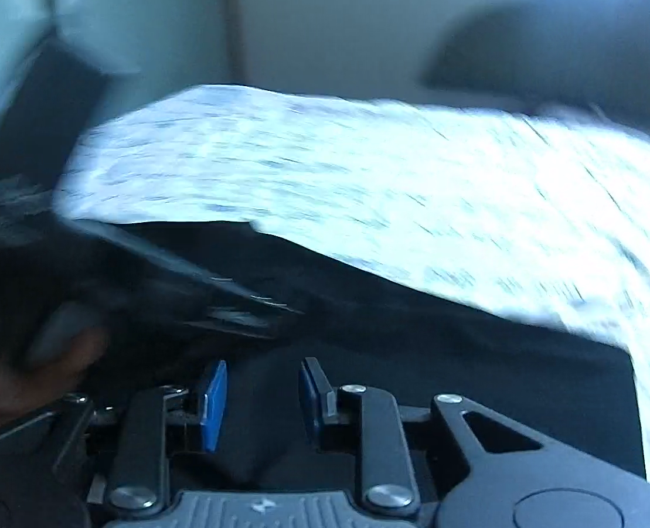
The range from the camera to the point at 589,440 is 17.3 centimeters.
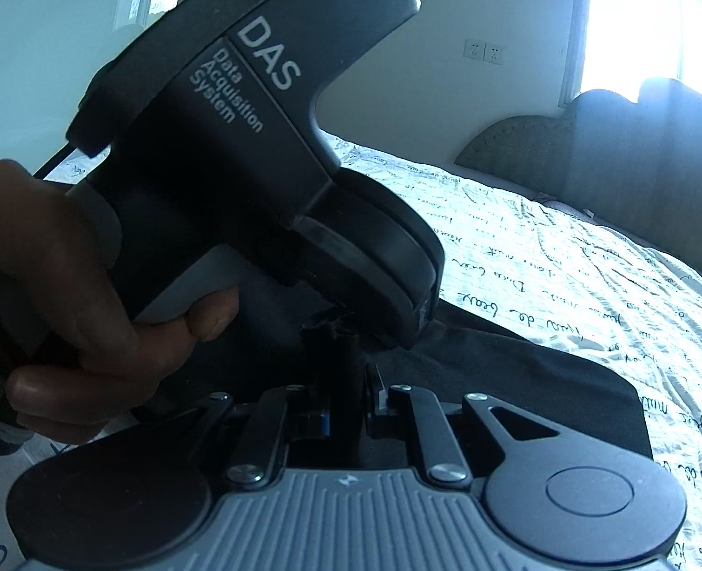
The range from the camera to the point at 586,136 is 106.8 centimeters.
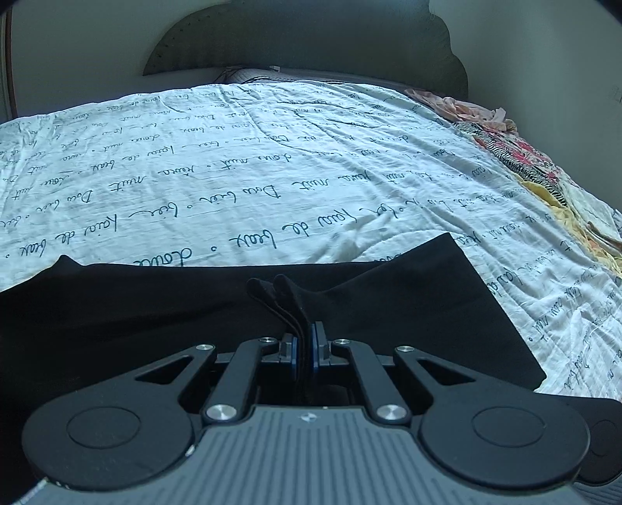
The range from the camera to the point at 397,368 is 8.6 centimeters.
